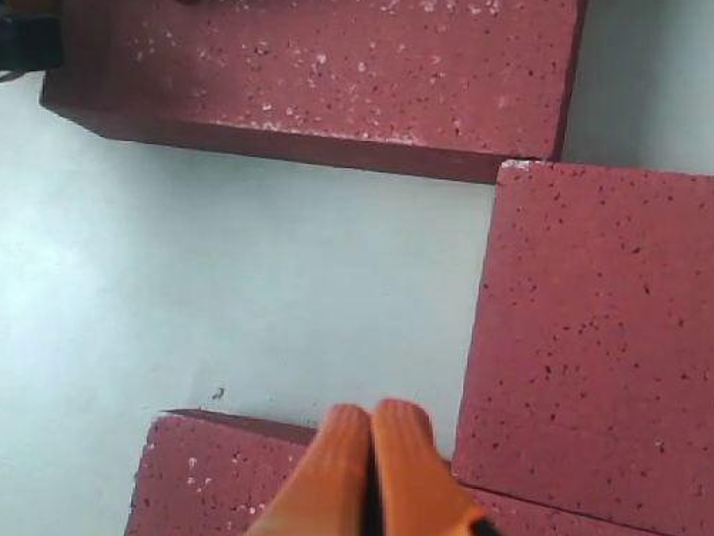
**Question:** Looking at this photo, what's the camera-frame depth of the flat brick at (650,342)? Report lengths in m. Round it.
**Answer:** 0.24 m

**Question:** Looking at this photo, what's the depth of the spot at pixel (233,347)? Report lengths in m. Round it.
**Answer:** 0.34 m

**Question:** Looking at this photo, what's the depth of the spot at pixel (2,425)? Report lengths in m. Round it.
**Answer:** 0.38 m

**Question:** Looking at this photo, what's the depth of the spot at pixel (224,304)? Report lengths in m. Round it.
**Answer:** 0.35 m

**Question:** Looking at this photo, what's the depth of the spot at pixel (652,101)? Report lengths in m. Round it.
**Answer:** 0.29 m

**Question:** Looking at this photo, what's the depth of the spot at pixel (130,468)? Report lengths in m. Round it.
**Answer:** 0.35 m

